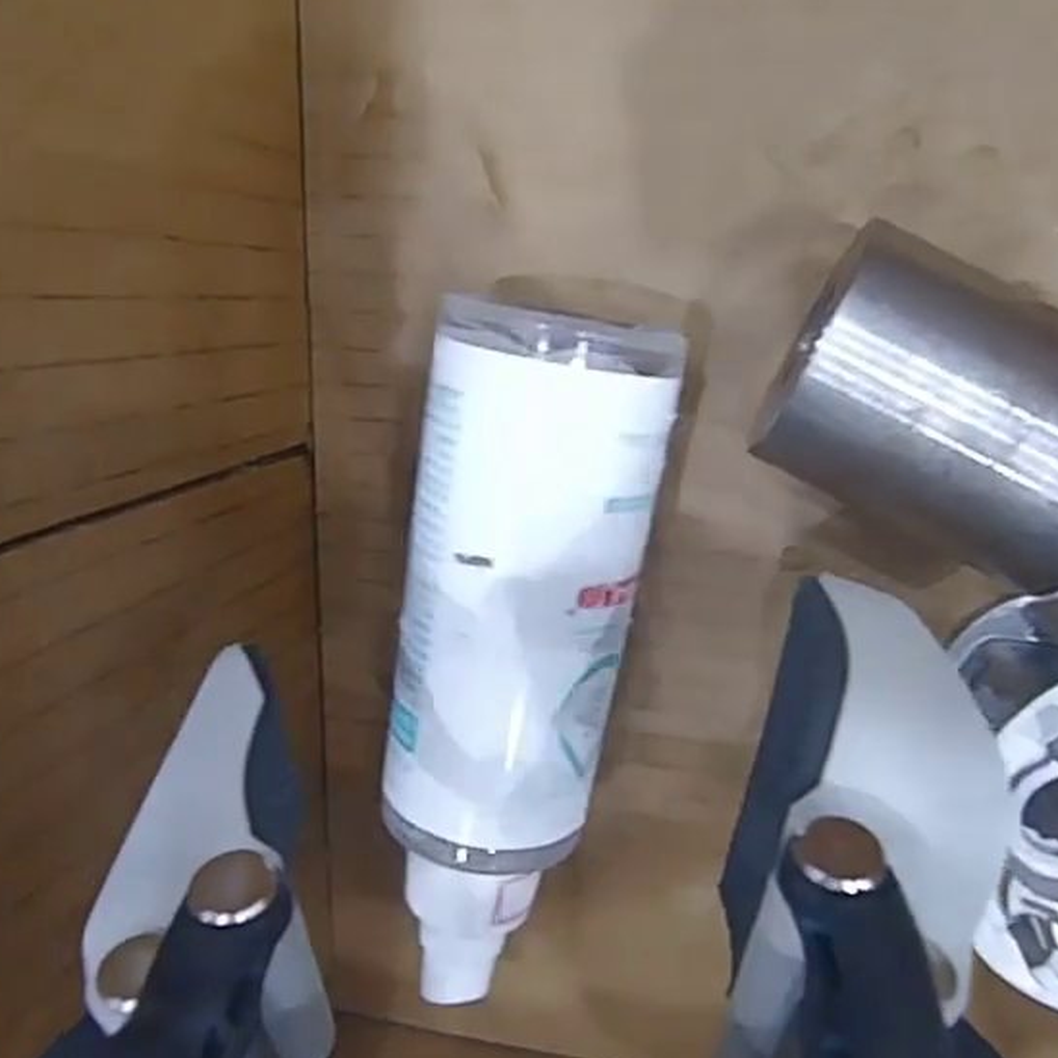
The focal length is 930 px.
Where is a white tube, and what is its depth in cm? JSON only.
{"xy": [550, 419], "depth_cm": 13.7}
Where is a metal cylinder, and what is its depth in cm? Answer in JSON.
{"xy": [935, 397], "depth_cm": 11.9}
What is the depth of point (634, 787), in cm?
19.8
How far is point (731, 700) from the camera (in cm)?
18.7
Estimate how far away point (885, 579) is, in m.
0.170
